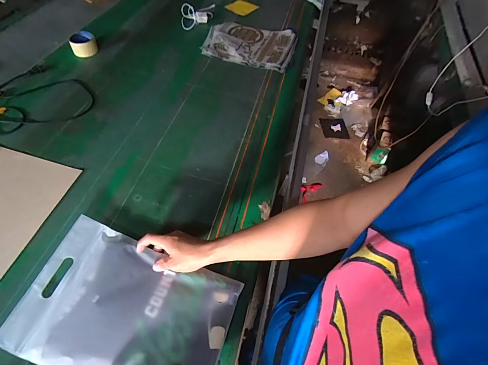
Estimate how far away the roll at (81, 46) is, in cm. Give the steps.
Endpoints: (69, 43), (97, 43)
Real span ≈ 10.0 cm
Span in the image = 97 - 69 = 28 px
Focal length ≈ 270 px
Depth = focal length × real span / span in the image = 270 × 10.0 / 28 = 96.4 cm
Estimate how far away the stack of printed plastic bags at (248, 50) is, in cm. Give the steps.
Endpoints: (207, 34), (294, 52)
Real span ≈ 34.5 cm
Span in the image = √((294 - 207)² + (52 - 34)²) = 89 px
Depth = focal length × real span / span in the image = 270 × 34.5 / 89 = 104.7 cm
